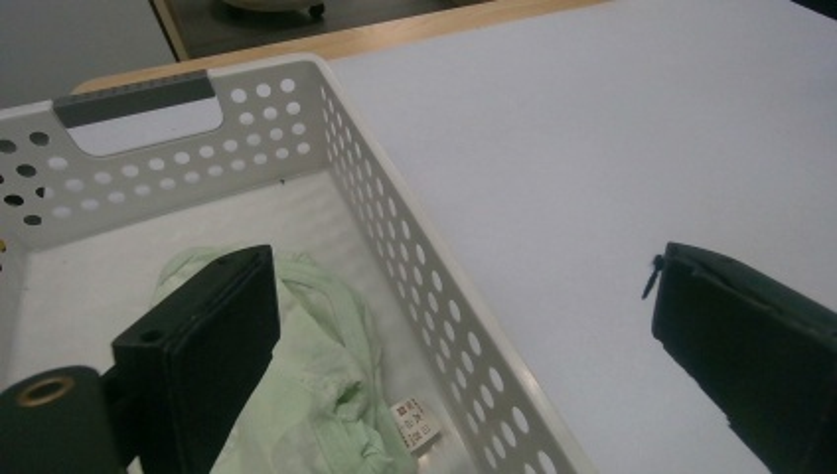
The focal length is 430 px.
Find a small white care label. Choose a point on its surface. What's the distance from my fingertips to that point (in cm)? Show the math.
Where the fingertips would meet: at (455, 265), depth ≈ 11.4 cm
Small white care label: at (417, 421), depth ≈ 19.8 cm
Forward = object depth − fingertip depth = 19.8 − 11.4 = 8.4 cm
Right of the fingertips ≈ -1.0 cm
Down from the fingertips ≈ 7.8 cm
Straight-line distance = √(forward² + right² + down²) = √(8.4² + (-1.0)² + 7.8²) = 11.5 cm
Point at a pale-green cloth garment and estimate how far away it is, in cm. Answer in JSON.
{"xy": [314, 425], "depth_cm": 16.8}
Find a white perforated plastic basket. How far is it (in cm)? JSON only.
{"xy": [251, 162], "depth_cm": 28.6}
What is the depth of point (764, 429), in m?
0.068
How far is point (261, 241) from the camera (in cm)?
26.9
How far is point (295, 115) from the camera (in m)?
0.276
